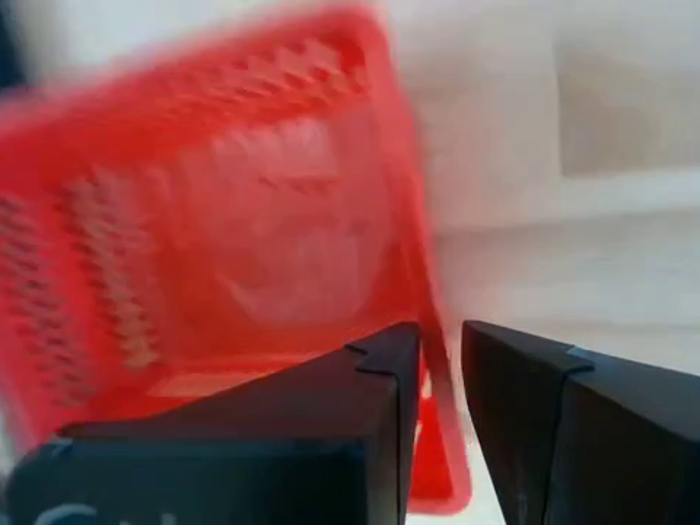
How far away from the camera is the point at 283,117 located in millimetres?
155

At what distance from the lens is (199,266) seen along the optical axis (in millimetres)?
183

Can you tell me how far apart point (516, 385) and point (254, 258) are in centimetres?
12.1

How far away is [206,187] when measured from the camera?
0.568 feet

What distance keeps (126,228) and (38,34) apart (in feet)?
0.28

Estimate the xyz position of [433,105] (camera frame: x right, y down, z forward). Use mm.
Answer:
(25, -47, 141)

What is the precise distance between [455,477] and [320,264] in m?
0.08

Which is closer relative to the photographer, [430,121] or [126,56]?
[430,121]

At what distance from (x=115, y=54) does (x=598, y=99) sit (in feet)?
0.56

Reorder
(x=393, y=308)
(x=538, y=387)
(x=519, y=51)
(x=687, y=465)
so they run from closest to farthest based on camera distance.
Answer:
(x=687, y=465), (x=538, y=387), (x=519, y=51), (x=393, y=308)

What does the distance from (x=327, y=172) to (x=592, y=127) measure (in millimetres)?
81

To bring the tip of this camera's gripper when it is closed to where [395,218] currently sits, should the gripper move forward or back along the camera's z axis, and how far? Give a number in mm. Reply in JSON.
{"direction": "forward", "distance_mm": 36}

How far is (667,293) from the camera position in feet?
0.42

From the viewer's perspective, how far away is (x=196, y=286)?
0.608 ft

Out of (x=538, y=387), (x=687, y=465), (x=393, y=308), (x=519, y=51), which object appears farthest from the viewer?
(x=393, y=308)

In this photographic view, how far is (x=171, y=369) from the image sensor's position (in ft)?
0.64

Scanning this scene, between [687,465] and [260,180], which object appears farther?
[260,180]

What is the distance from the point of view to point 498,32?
12.8 cm

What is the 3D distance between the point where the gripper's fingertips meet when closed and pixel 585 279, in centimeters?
6.0

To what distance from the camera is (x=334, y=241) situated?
0.530 feet

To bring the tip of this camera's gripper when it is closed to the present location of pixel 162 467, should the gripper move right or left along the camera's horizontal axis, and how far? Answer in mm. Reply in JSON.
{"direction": "left", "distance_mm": 33}

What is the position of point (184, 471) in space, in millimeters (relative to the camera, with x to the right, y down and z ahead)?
(-12, 16, 36)

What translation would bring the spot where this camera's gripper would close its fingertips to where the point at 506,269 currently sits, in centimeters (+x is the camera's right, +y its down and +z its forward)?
(3.0, -1.7, 3.7)

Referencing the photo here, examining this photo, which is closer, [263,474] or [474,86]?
[263,474]

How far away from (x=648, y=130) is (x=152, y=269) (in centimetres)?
17.5

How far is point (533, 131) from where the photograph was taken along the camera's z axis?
0.13m

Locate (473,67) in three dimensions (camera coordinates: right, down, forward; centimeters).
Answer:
(3.6, -5.6, 13.3)
